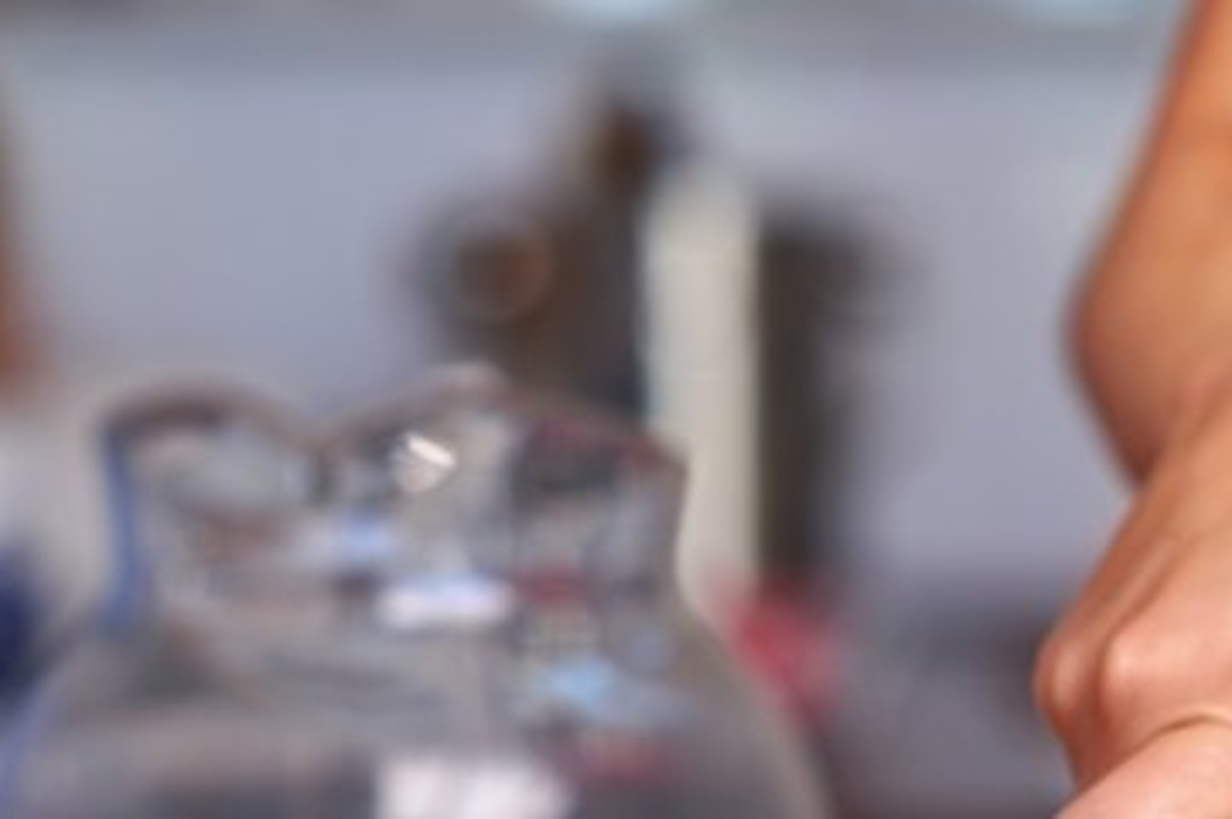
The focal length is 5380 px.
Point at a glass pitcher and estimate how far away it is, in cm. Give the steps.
Position in the image: (397, 769)
Edges: (1, 776), (807, 762)
Apparent span = sqrt((807 - 1)^2 + (776 - 762)^2) = 806 px
Physical span ≈ 17.0 cm
Distance = focal length * physical span / apparent span = 5380 * 17.0 / 806 = 113.5 cm
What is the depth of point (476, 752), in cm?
112.1
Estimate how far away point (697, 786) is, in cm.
115.2
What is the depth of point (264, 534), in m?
1.152
